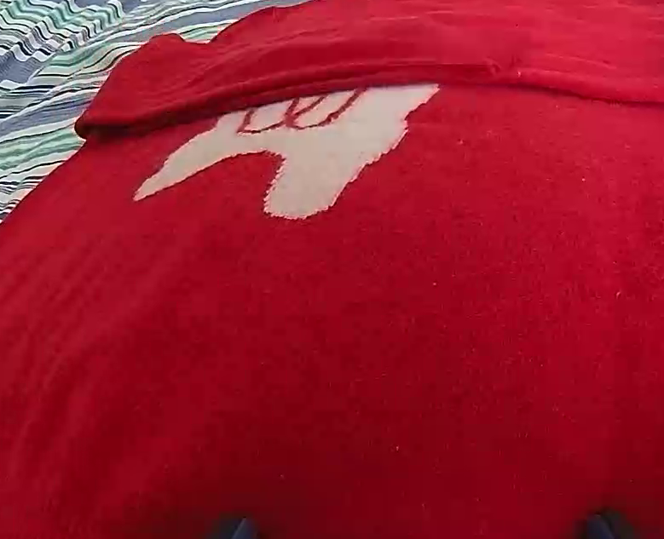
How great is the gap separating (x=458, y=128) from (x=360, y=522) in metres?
0.138

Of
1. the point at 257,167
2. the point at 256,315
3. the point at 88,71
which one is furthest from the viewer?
the point at 88,71

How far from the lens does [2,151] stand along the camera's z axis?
1.433 ft

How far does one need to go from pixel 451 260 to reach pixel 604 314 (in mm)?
42

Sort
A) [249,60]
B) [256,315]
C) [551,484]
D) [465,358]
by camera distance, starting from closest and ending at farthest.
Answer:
[551,484], [465,358], [256,315], [249,60]

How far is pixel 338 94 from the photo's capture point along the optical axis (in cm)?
23.0

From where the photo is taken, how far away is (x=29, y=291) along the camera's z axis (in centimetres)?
20.1

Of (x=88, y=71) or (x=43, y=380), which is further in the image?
(x=88, y=71)

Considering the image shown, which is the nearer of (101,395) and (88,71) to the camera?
(101,395)

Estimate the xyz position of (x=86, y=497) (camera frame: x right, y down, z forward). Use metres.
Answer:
(-0.068, 0.056, 0.119)

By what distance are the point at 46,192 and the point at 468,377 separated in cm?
26.9

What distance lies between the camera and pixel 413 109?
0.653ft

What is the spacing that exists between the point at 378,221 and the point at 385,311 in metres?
0.034

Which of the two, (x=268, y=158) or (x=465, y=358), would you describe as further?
(x=268, y=158)

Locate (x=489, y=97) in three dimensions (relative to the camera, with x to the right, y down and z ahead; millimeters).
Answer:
(59, -70, 194)

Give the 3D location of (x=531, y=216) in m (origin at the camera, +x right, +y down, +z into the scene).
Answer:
(0.054, -0.016, 0.137)

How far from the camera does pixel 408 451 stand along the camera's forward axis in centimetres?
10.0

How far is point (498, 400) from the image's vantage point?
10.2 cm

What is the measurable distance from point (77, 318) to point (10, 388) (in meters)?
0.036

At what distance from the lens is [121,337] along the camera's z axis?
15.6cm

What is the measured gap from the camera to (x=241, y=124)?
0.784 feet

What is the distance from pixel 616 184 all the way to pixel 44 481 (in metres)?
0.189

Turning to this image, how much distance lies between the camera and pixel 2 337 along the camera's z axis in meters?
0.185
